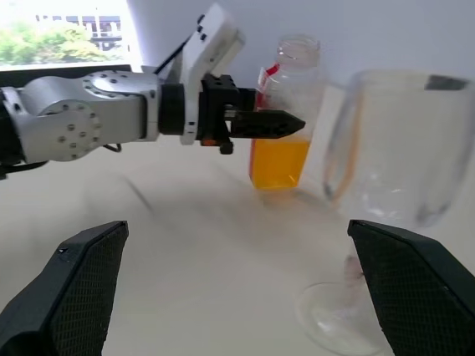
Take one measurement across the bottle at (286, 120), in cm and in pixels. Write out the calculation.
True span ≈ 16.4 cm
Edges: (279, 188), (297, 35)
Apparent span = √((297 − 279)² + (188 − 35)²) = 154 px
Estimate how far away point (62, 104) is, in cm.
25.2
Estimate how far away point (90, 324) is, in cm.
7.3
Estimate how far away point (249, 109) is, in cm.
32.5
